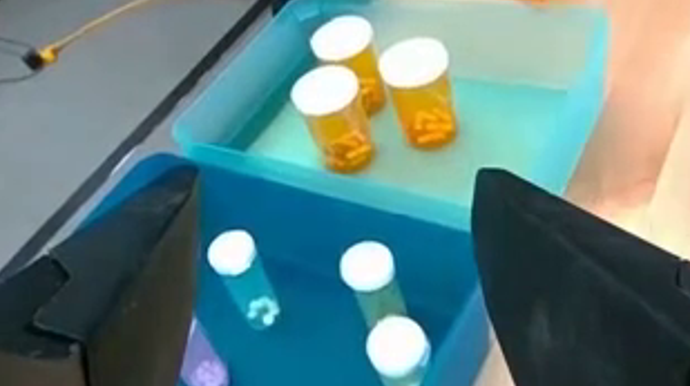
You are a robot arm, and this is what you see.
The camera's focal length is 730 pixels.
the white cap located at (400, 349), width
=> ~0.027m.
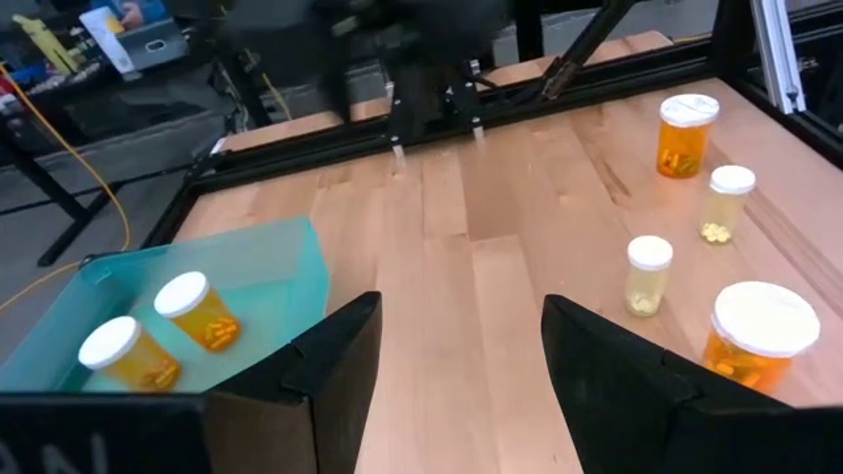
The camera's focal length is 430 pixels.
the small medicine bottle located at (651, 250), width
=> ~0.025m.
